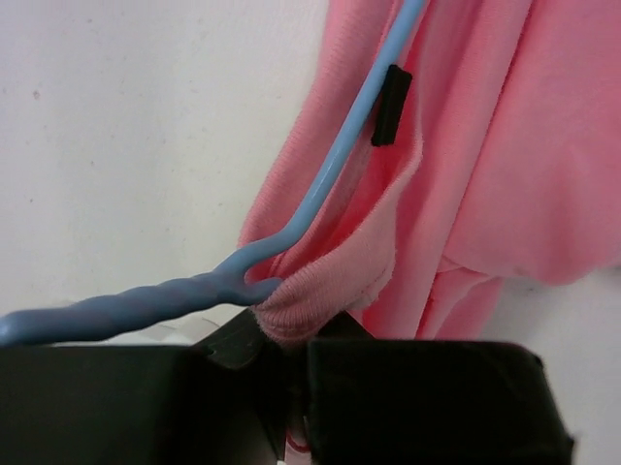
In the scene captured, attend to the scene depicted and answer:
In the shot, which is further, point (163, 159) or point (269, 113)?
point (163, 159)

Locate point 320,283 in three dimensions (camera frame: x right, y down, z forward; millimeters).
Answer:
(3, 13, 93)

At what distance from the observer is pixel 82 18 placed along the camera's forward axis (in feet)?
0.92

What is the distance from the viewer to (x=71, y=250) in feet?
1.12

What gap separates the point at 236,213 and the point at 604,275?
0.666 feet

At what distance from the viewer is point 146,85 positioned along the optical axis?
0.870 ft

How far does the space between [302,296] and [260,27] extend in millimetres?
186

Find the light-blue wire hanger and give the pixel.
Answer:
(330, 174)

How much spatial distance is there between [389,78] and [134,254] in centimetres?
25.7

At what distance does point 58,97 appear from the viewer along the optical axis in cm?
30.8

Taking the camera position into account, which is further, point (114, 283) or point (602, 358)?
point (114, 283)

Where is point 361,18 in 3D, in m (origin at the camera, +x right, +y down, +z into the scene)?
(0.017, -0.070, 0.125)

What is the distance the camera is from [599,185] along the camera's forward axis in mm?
154

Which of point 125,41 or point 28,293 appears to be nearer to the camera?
point 125,41

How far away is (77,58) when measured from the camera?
29.0cm

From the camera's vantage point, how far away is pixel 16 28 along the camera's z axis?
1.028 feet

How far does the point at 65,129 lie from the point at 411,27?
0.30 meters

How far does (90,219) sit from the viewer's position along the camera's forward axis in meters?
0.32
